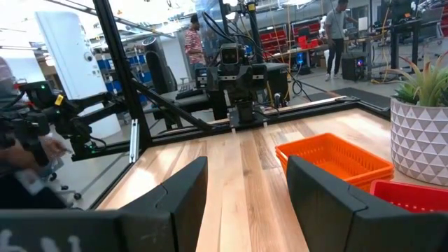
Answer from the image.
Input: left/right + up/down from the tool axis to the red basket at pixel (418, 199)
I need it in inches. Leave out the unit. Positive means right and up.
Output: +8.7, -4.7
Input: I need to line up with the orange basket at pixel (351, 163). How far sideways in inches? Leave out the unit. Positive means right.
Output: +7.7
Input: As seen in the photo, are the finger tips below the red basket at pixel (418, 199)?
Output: no
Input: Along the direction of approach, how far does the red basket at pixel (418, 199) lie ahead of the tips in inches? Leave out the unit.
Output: 4.9
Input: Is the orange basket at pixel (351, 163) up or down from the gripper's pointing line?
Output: down
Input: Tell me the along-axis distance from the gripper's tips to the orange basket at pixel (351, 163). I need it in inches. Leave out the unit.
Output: 9.0
